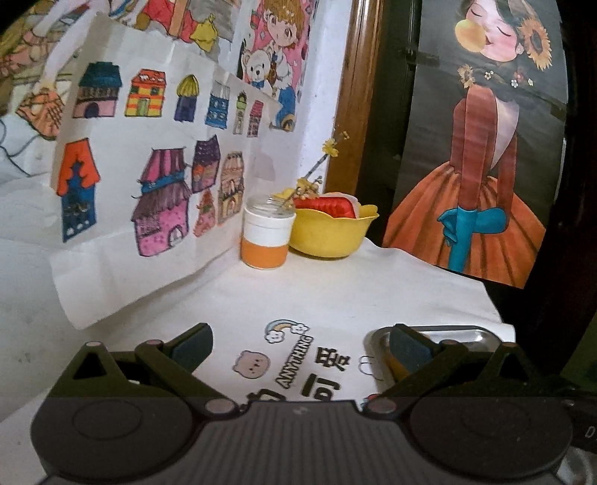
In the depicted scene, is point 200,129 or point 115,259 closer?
point 115,259

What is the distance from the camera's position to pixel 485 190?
72.9 cm

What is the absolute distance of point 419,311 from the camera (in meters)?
0.405

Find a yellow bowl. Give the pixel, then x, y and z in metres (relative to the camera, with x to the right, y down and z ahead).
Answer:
(330, 235), at (0.051, -0.043, 0.484)

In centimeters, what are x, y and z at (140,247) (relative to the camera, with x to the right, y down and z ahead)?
(-16.3, -1.2, 24.6)

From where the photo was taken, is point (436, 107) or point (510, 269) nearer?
point (436, 107)

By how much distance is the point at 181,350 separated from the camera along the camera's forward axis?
0.101 m

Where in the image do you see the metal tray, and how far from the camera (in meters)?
(466, 333), 0.328 meters

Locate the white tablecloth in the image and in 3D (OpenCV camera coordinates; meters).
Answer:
[336, 283], at (0.057, 0.040, 0.454)

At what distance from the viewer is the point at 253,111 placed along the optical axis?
0.382m

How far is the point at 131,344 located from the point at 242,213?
0.278 m

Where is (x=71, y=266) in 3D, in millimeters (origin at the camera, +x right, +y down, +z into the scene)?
(-193, 6, 171)

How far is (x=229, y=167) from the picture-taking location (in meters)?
0.365

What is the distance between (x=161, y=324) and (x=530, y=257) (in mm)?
1093

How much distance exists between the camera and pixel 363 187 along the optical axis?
0.803m

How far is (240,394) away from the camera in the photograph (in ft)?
0.719

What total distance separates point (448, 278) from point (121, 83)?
645 mm

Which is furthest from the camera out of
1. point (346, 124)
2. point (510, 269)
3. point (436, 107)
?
point (510, 269)

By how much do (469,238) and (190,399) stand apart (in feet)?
3.107

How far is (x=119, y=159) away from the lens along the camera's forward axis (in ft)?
0.628
